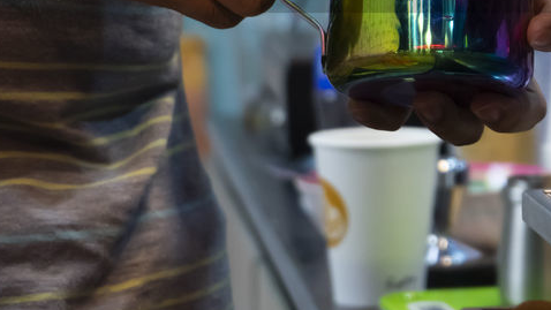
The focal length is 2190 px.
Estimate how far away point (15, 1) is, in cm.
98.0
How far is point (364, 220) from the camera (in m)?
1.282
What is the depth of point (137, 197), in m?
1.016
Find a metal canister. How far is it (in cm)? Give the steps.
Position in the image: (530, 248)
Opposite edges: (534, 174), (534, 297)
Apparent size = 297 - 174 = 123 px
Real size: about 6.8 cm
Distance from the camera = focal length * real size / apparent size = 2190 * 6.8 / 123 = 121.1 cm
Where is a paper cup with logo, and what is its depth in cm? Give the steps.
Position in the image: (376, 208)
Opposite edges: (372, 305), (377, 129)
Apparent size = sqrt((377 - 372)^2 + (305 - 129)^2) = 176 px
Real size: about 10.4 cm
Distance from the camera = focal length * real size / apparent size = 2190 * 10.4 / 176 = 129.4 cm
